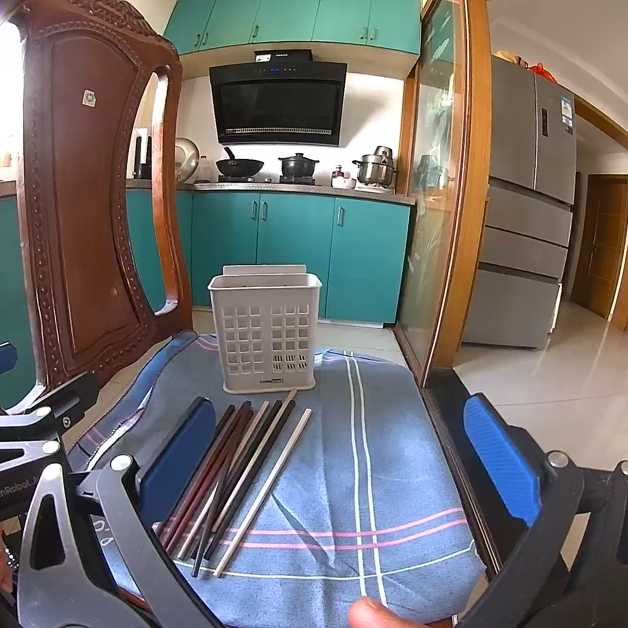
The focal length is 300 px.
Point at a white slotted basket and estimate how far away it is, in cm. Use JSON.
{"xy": [266, 315], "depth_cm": 37.2}
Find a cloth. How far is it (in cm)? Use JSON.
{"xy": [309, 557], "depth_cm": 18.0}
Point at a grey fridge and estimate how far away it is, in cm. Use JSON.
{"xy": [516, 291], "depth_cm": 155.7}
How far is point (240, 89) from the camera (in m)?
1.464
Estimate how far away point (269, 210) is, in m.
1.557
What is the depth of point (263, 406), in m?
0.372
